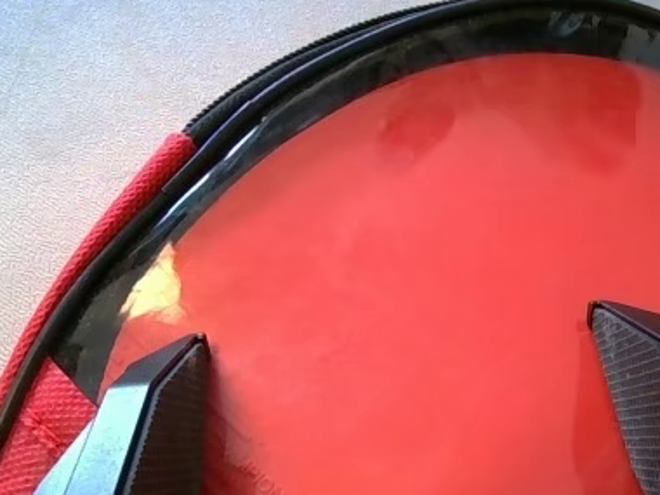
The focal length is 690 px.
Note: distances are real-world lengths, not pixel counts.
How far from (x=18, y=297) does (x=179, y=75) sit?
65mm

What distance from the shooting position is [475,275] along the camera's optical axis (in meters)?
0.143

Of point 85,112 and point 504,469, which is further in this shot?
point 85,112

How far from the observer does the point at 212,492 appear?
120 mm

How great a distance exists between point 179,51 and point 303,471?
0.109 meters

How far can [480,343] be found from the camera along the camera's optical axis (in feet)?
0.445

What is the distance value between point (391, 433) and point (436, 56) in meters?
0.092

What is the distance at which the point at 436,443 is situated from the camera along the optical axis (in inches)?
4.93

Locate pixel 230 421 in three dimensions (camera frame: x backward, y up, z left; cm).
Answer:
(-12.7, -3.2, 1.8)

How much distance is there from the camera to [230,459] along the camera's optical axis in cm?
12.3

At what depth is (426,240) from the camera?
0.481 feet

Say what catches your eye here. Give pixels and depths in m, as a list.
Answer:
- ping-pong paddle [448,252]: 0.145 m

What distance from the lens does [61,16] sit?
184 mm

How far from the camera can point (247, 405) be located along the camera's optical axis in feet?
0.422

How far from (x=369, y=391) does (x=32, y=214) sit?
0.270ft

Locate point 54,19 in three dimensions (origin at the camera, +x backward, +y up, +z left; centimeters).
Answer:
(-18.3, 5.6, 6.8)

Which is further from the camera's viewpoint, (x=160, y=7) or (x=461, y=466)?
(x=160, y=7)
